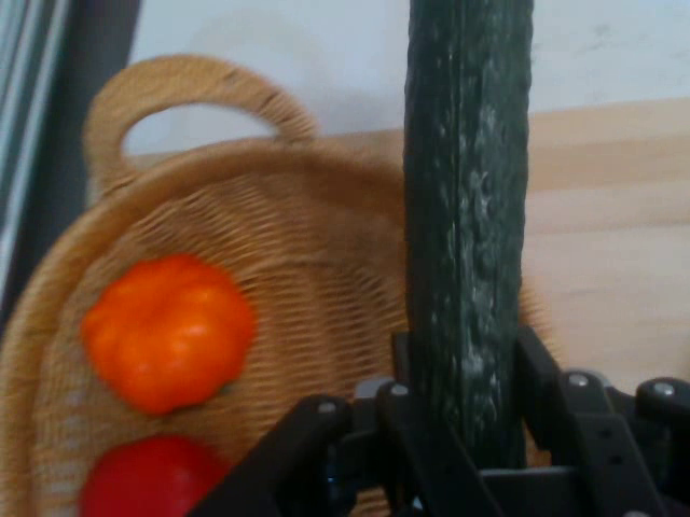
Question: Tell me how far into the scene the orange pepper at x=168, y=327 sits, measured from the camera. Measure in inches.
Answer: 11.5 in

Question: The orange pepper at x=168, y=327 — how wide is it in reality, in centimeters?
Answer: 7.3 cm

